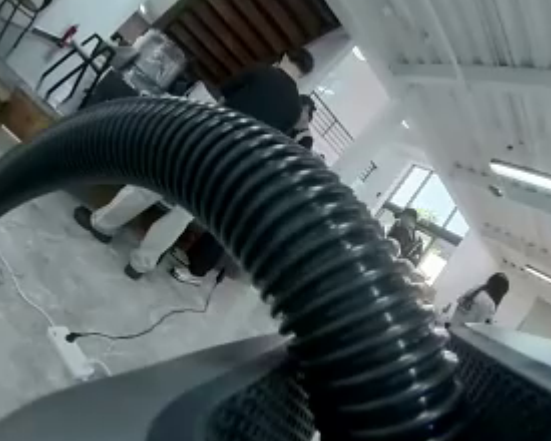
What depth does the camera see point [525, 81] at in centimetres? Reply in plain English.

Its depth is about 156 centimeters.

distance camera point [267, 21]
Measure in centimetres. Reply in plain English.

321 centimeters or so.

What distance is there between point [525, 81] and point [111, 283] in centimetres? Reply in plain English.

About 305 centimeters apart.

depth from camera for point [111, 283]
Measure in centimetres. Reply in plain English.

Approximately 173 centimeters.

